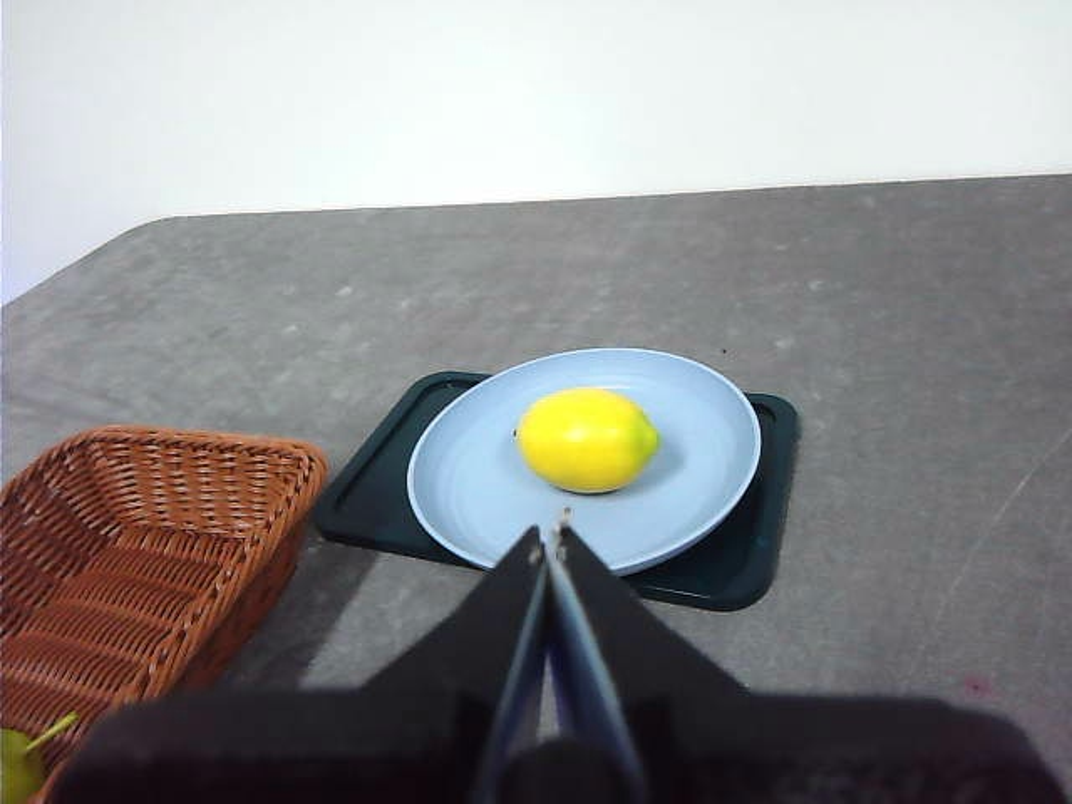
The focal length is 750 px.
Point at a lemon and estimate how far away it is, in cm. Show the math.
Position in the image: (587, 441)
Endpoints: (537, 402), (636, 476)
Apparent size = √((636 − 537)² + (476 − 402)²) = 124 px
Physical size ≈ 6.6 cm
Distance from the camera = focal length × physical size ÷ apparent size = 750 × 6.6 ÷ 124 = 39.9 cm
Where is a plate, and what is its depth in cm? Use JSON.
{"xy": [706, 426], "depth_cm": 44.0}
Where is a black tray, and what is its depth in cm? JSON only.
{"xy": [737, 561], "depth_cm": 36.8}
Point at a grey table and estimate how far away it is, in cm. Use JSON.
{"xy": [938, 334], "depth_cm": 49.7}
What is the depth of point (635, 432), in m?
0.388
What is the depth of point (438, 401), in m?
0.530
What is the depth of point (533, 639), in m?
0.101
